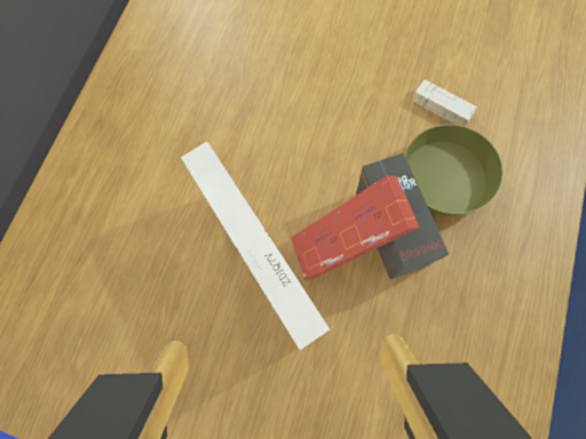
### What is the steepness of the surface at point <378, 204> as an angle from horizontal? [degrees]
46°

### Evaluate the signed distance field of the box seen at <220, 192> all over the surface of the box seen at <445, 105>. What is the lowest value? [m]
0.282m

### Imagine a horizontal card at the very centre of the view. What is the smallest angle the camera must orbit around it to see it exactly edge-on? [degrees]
74°

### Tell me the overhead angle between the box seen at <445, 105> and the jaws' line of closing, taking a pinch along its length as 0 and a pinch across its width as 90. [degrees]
37°

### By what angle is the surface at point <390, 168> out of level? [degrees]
0°

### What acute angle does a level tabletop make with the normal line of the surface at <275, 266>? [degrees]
90°

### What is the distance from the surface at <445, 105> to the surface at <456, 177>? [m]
0.101m

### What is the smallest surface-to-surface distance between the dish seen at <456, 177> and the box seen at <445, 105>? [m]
0.021m

